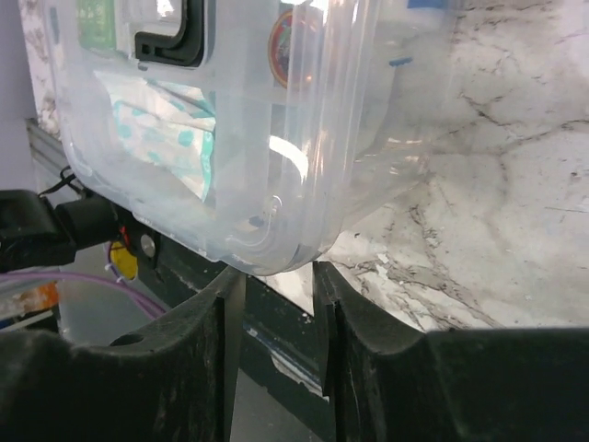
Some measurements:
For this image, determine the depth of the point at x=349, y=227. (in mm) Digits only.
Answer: 259
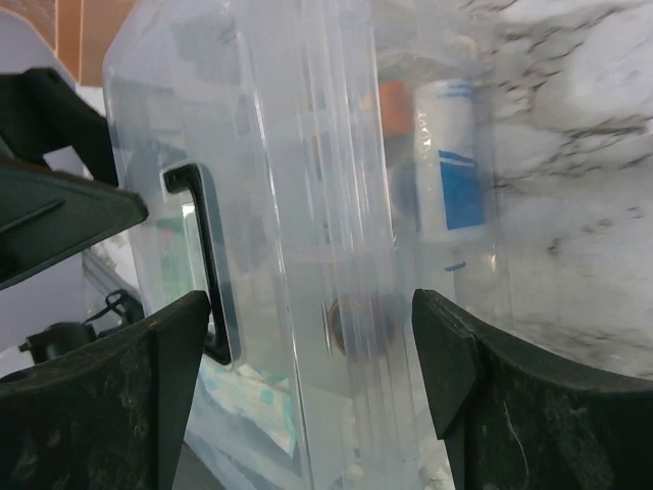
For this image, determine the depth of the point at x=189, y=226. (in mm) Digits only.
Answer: 168
